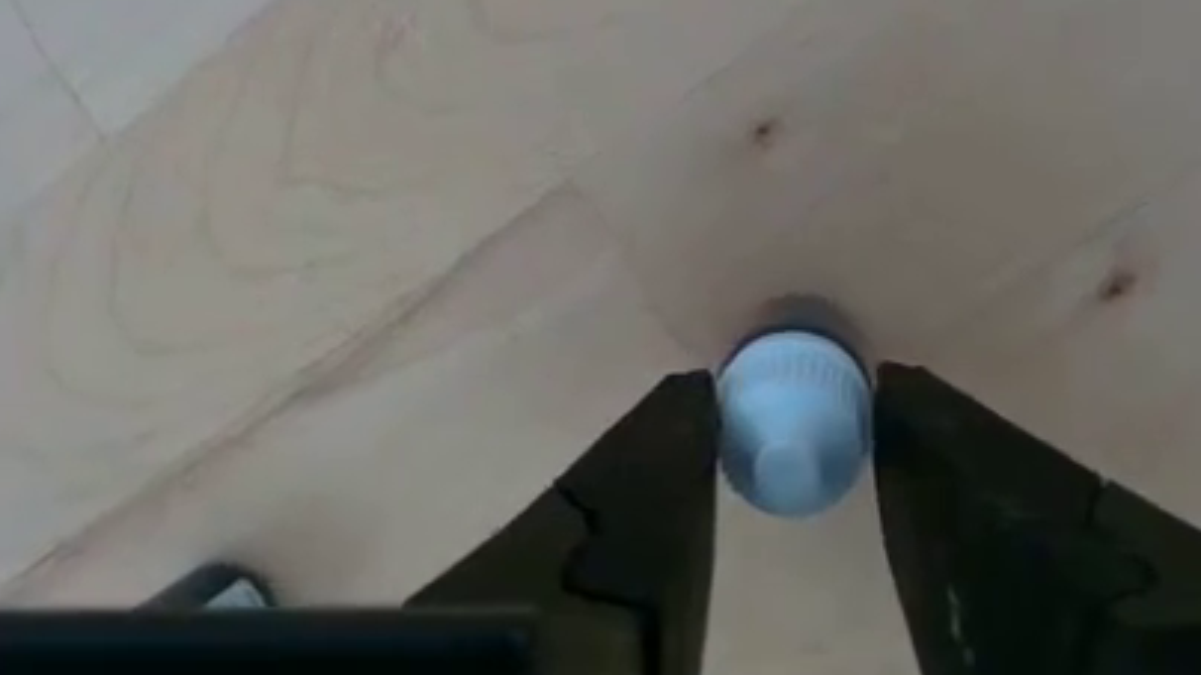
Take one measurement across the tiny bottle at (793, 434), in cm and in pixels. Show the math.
Physical size ≈ 2.0 cm
Opposite edges: (793, 331), (793, 515)
Apparent size = 515 − 331 = 184 px
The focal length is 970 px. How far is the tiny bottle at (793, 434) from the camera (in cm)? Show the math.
Distance = focal length × physical size / apparent size = 970 × 2.0 / 184 = 10.5 cm
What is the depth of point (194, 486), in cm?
15.0
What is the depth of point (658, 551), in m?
0.065
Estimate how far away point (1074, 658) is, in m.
0.060
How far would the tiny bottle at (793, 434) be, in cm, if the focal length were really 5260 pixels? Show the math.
Distance = focal length × physical size / apparent size = 5260 × 2.0 / 184 = 57.2 cm
